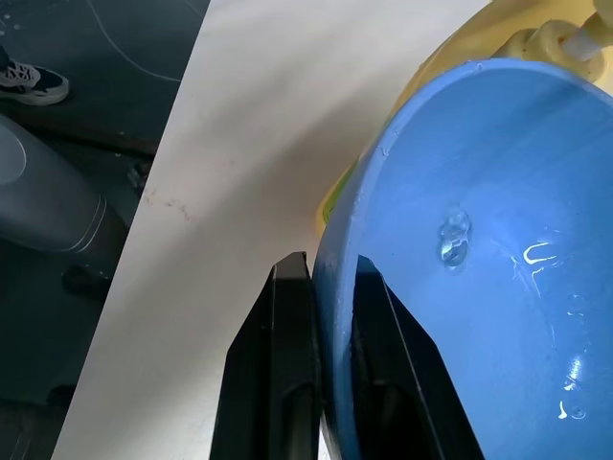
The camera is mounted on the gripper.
| depth at the spot at <424, 354> | 6.3 cm. |
| the spot at <461, 111> distance to camera | 10.0 cm. |
| the spot at <124, 346> vs the spot at <495, 356> nearer camera | The spot at <495, 356>. |
| farther item, the spot at <23, 187> vs the spot at <453, 138> | The spot at <23, 187>. |
| 3D dist the spot at <453, 138> to the spot at <461, 111> | 1.4 cm. |
| sensor-to-spot at <171, 181> distance | 26.3 cm. |
| distance from the spot at <23, 187> to the spot at <171, 181> | 17.8 cm. |
